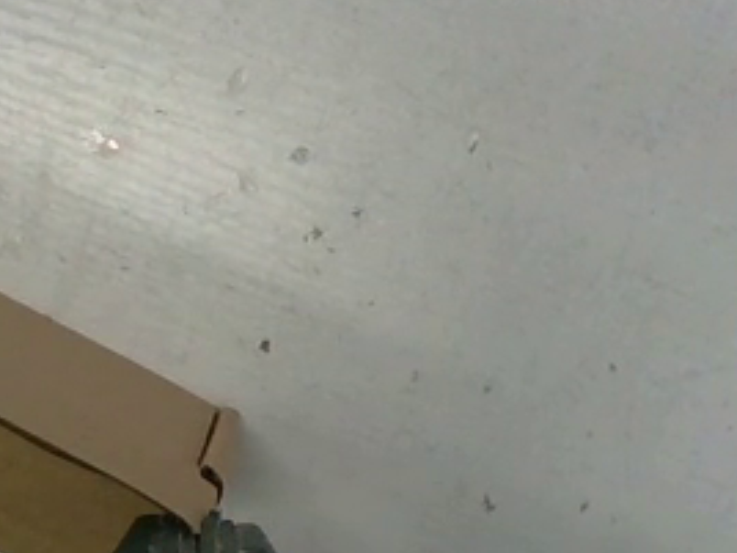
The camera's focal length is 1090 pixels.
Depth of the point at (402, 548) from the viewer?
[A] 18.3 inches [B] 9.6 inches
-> [B] 9.6 inches
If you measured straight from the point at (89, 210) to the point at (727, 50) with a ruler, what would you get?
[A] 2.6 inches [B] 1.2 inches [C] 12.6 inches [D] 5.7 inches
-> [D] 5.7 inches
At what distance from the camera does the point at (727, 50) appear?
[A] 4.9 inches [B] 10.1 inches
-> [B] 10.1 inches
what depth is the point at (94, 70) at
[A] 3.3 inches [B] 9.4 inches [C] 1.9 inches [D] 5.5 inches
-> [B] 9.4 inches
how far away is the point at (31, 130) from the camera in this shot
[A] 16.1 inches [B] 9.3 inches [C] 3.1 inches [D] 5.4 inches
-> [B] 9.3 inches
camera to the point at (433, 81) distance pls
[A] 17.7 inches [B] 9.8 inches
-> [B] 9.8 inches
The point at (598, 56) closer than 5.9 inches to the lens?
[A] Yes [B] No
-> [B] No
